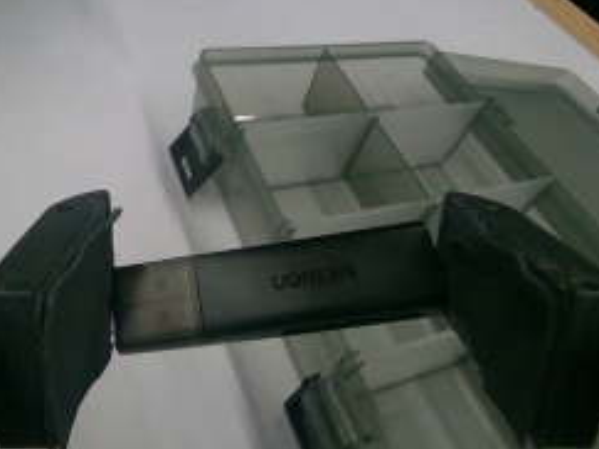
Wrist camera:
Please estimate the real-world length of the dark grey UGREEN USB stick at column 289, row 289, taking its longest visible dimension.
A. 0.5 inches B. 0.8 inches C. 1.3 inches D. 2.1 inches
D.
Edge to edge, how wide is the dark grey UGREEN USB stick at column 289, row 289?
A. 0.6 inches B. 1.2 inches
A.
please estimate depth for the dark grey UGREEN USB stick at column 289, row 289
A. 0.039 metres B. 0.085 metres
B.
